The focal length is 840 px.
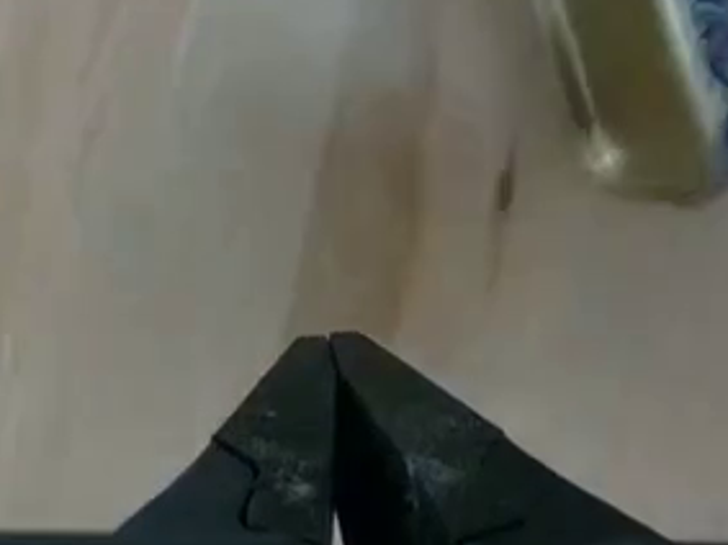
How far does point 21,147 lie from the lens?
5.58 inches

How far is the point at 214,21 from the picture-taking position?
0.461 feet

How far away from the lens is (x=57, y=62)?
0.140 m

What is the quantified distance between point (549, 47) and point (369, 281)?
0.050m

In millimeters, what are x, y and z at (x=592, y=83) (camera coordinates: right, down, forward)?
(37, -31, 142)

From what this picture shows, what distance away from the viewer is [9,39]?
0.139 meters

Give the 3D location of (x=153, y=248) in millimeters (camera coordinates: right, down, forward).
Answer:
(-38, -4, 146)

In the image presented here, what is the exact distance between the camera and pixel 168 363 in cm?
14.9

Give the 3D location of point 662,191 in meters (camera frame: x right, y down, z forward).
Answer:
(0.048, -0.014, 0.144)

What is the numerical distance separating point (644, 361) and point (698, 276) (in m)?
0.017

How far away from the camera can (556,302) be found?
150mm

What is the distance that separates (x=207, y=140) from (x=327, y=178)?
2.2 centimetres

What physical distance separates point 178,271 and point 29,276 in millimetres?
28

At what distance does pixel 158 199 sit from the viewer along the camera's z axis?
5.69 inches

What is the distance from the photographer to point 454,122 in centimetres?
14.5

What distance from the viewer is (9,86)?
14.0cm

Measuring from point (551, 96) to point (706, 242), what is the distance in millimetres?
36
